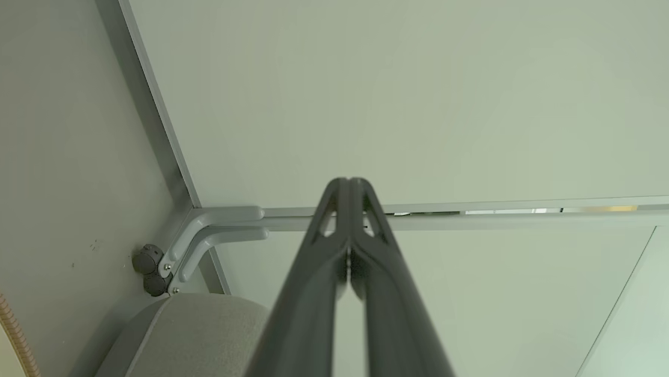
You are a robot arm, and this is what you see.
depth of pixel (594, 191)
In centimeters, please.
88.8 cm
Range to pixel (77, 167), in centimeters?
67.0 cm
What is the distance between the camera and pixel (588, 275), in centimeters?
103.1 cm
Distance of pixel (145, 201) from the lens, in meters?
0.864 m
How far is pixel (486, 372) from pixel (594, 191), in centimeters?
81.9 cm
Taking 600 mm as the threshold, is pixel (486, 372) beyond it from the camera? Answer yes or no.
Yes
